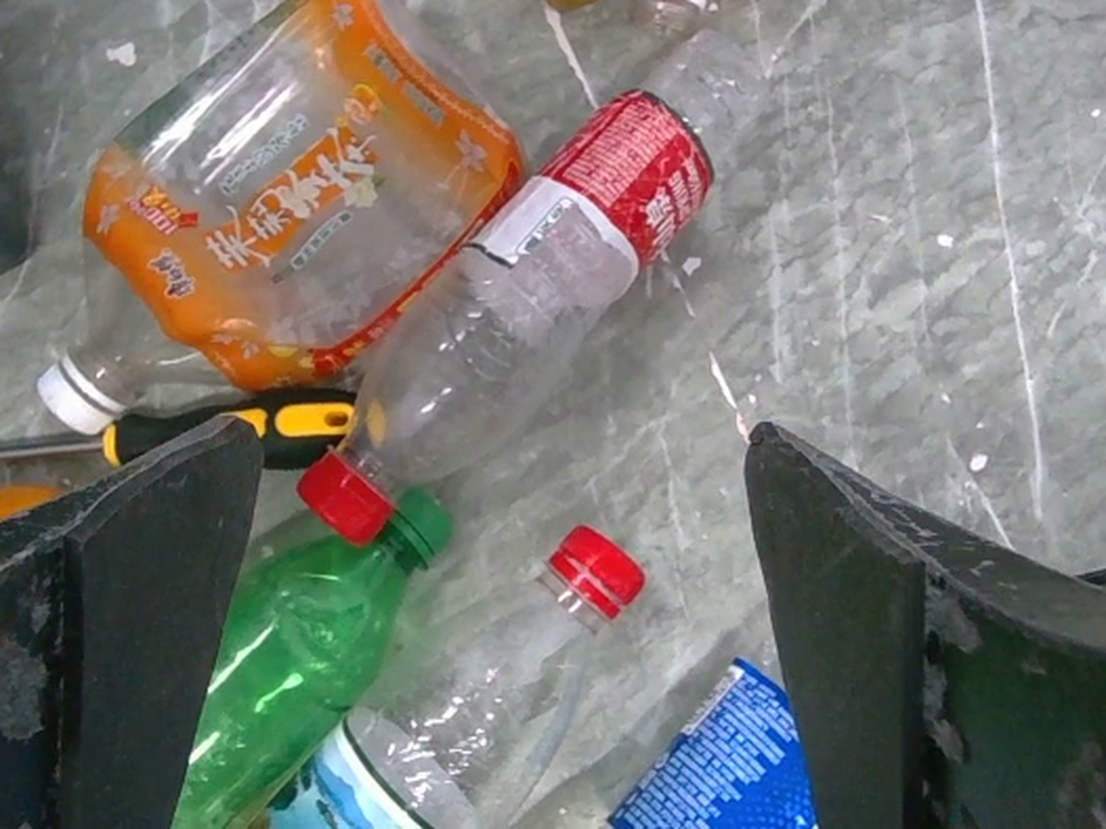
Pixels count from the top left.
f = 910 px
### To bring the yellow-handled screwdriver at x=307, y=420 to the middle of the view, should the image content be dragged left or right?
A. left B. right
B

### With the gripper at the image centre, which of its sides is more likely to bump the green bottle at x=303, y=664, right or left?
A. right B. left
B

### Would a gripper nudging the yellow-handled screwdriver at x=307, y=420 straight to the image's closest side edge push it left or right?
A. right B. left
B

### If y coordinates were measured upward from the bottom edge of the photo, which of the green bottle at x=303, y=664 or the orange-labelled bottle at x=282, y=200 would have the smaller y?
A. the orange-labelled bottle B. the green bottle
B

